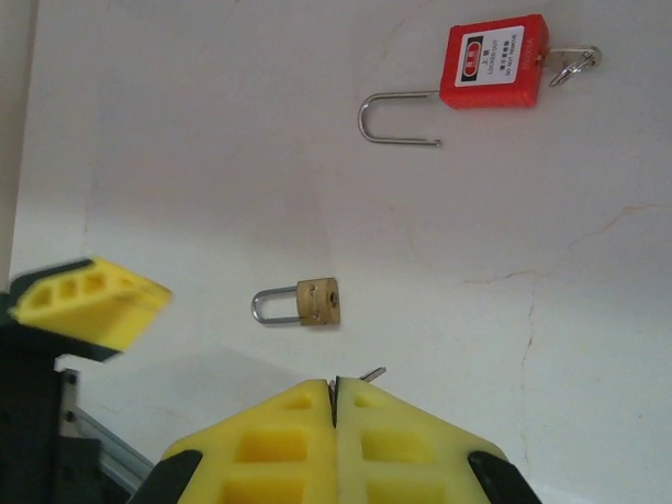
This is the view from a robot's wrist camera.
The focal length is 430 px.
From the camera's viewpoint, is the spot at pixel column 261, row 239 closer in than the spot at pixel column 124, row 331?
no

Is the spot at pixel column 53, row 379 in front of the spot at pixel column 205, row 186, as seen from the camera?
yes

Estimate depth: the spot at pixel column 156, row 69.
40.7 centimetres

How much distance separates the camera from the spot at pixel column 510, row 17?
22.8 centimetres

how far away is the spot at pixel column 551, row 24 from the camera in this shot
21.7 centimetres

